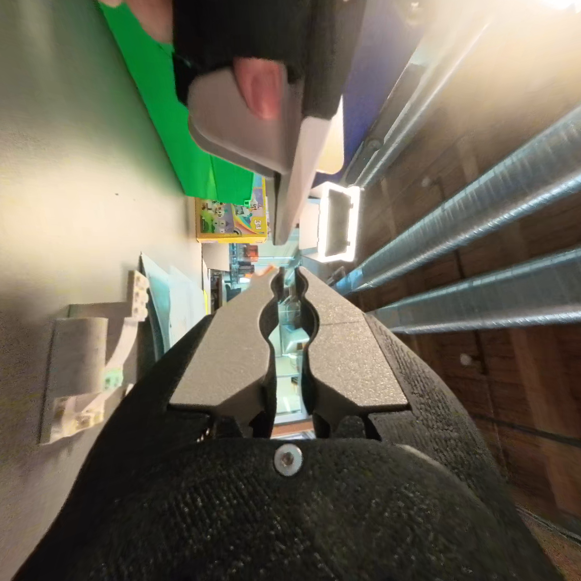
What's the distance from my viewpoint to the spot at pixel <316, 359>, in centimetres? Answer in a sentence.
It's 7.7 cm away.

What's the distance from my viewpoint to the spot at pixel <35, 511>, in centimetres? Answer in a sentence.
It's 9.0 cm away.

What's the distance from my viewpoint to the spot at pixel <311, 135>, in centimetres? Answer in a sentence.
It's 10.6 cm away.

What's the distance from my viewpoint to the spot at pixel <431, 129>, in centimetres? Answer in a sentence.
It's 299.1 cm away.

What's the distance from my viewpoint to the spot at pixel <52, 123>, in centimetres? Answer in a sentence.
It's 10.6 cm away.

